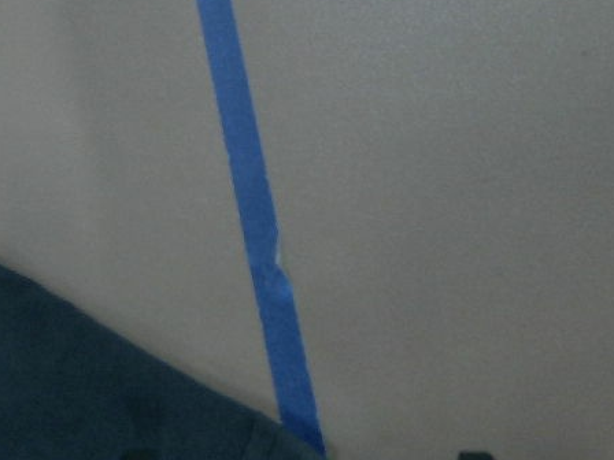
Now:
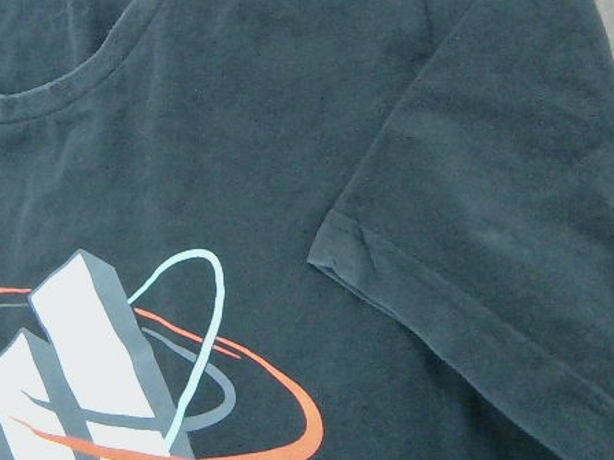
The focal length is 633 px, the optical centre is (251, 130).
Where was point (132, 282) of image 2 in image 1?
out of view
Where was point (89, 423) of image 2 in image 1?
out of view
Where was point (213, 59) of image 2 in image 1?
out of view
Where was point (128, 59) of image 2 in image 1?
out of view
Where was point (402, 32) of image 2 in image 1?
out of view
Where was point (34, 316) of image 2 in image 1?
out of view
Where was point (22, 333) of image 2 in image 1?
out of view
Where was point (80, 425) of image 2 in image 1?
out of view
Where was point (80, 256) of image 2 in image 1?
out of view
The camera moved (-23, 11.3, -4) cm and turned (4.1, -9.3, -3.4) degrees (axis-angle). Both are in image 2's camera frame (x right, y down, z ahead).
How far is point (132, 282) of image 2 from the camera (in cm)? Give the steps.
Same point in image 1: out of view, so can't triangulate
Estimated depth: about 30.5 cm
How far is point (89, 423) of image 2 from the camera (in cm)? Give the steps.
Same point in image 1: out of view, so can't triangulate
Estimated depth: about 30.0 cm
